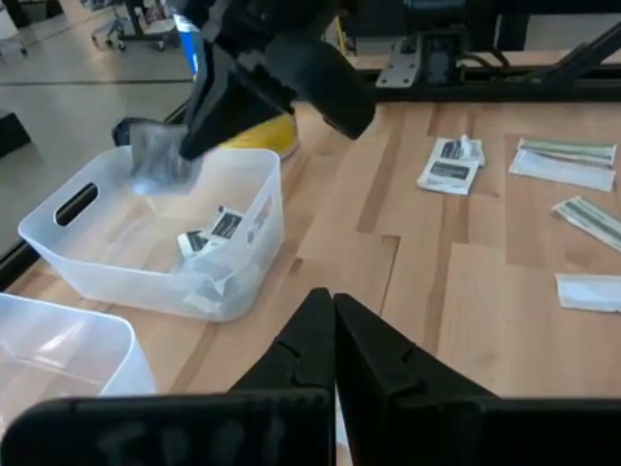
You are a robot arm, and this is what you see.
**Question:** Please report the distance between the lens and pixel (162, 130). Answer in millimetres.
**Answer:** 289 mm

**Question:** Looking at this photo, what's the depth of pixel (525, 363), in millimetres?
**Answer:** 274 mm

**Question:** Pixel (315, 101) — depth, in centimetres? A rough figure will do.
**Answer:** 20 cm

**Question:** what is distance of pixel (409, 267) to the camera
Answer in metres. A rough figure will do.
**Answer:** 0.35 m

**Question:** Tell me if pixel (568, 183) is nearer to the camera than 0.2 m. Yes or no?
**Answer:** No

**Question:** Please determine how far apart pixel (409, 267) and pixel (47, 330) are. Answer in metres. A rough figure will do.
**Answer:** 0.28 m

